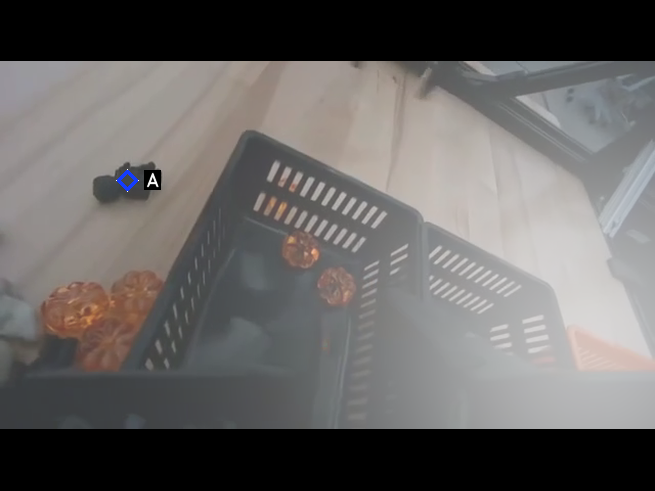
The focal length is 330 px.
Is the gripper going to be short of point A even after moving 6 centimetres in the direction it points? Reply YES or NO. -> YES
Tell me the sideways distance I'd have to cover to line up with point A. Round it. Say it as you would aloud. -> left by twelve centimetres
